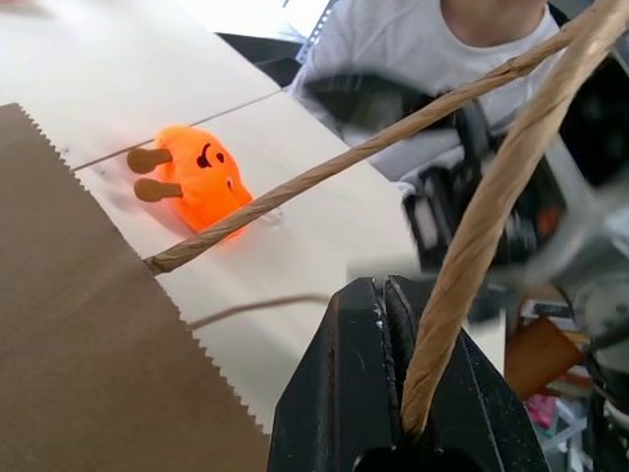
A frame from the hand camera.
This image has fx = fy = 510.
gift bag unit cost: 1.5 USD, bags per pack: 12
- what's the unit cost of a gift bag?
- 1.5 USD
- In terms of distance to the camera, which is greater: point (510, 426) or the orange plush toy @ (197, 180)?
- the orange plush toy @ (197, 180)
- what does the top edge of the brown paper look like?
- It has a zigzag, serrated cut.
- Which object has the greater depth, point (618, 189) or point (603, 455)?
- point (603, 455)
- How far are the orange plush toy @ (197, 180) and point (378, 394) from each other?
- 325 mm
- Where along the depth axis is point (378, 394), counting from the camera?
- 60 mm
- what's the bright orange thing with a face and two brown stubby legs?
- a plush toy
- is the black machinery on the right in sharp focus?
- no, it's blurry
